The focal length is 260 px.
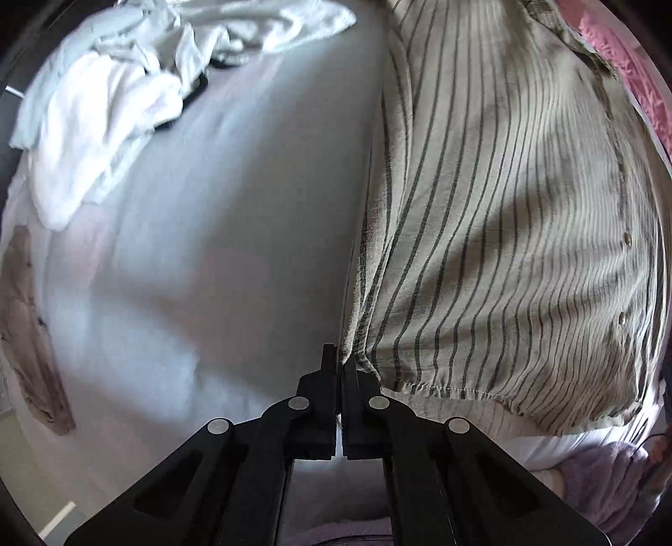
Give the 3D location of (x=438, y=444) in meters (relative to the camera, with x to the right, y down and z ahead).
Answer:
(0.030, 0.046, 0.061)

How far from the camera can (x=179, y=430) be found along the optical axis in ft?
0.528

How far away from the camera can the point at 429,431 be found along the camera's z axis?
66 mm

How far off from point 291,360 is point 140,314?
5.00 inches

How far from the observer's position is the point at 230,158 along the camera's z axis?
15.4 cm

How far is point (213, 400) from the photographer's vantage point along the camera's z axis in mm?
161

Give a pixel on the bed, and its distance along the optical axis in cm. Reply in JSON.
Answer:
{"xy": [219, 234], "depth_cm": 15.6}

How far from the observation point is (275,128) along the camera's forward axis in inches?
6.02

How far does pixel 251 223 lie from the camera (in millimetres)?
155

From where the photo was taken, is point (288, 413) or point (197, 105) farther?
point (197, 105)

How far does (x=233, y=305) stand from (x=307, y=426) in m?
0.107

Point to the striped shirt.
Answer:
(504, 234)

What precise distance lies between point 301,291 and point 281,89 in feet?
0.501

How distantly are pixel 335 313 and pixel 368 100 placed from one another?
0.495ft

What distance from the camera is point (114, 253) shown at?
6.25 inches

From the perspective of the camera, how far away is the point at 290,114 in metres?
0.152

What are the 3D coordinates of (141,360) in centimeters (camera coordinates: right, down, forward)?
(-15.7, 6.1, 16.1)
